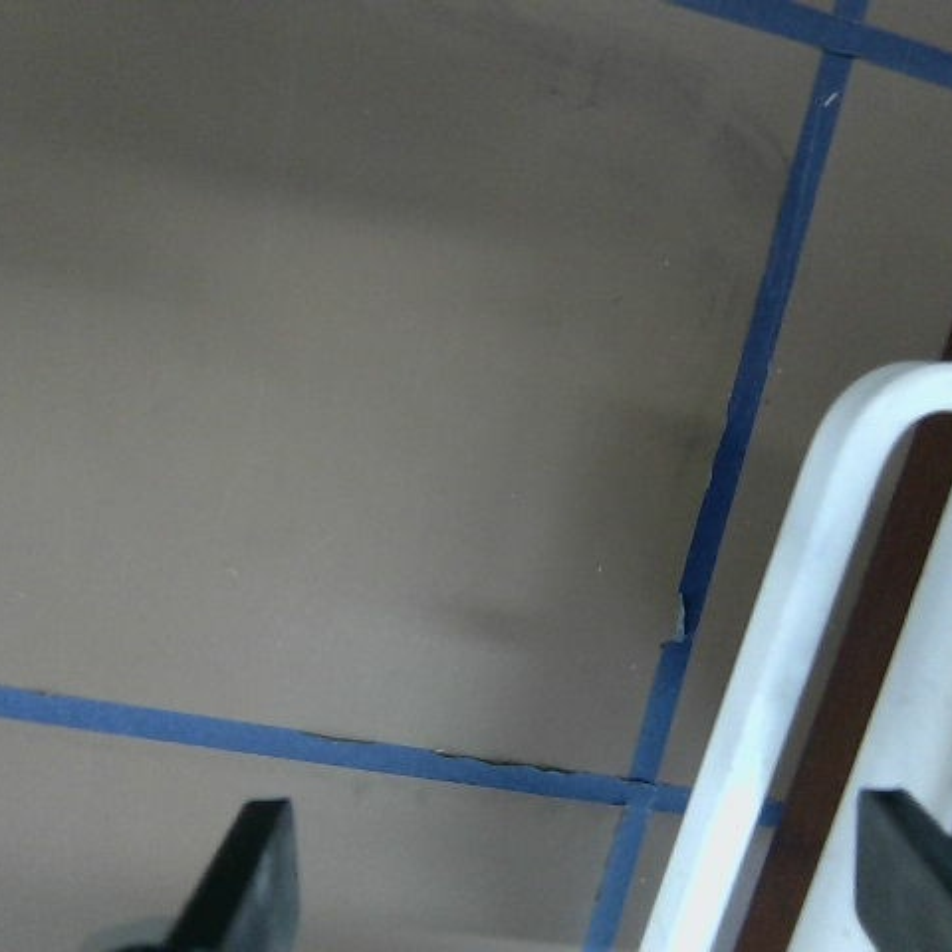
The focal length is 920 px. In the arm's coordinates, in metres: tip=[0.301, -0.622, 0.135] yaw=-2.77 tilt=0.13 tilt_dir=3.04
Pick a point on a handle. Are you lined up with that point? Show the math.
Handle: at (796, 657)
Spot straight below the gripper: (492, 602)
Error right in the picture ≈ 0.033 m
Error up in the picture ≈ 0.032 m (measured parallel to the ground, though from here the point appears below the landing spot)
Picture right, in the arm's axes = (cos(yaw), sin(yaw)) = (cos(-2.77), sin(-2.77)) = (-0.932, -0.363)
Picture up, in the arm's axes = (-sin(yaw), cos(yaw)) = (0.363, -0.932)
Move = error right * picture right + error up * picture up = 0.033 * (-0.932, -0.363) + 0.032 * (0.363, -0.932) = (-0.019, -0.042) m
New position = tip + move = (0.301, -0.622) + (-0.019, -0.042) = (0.282, -0.664) m
Distance to move = sqrt((-0.019)^2 + (-0.042)^2) = 0.046 m
Lined up (within 0.02 m)? 0.046 >= 0.02, so no
